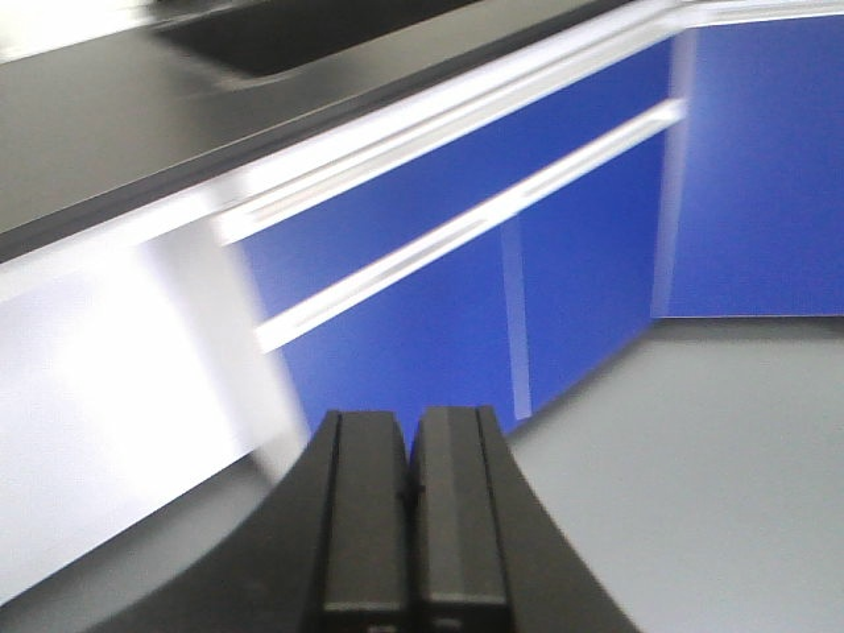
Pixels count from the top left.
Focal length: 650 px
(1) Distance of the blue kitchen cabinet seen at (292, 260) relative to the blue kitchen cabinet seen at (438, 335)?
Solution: about 0.264 meters
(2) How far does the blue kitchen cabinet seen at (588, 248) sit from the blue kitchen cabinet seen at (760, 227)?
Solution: about 0.314 meters
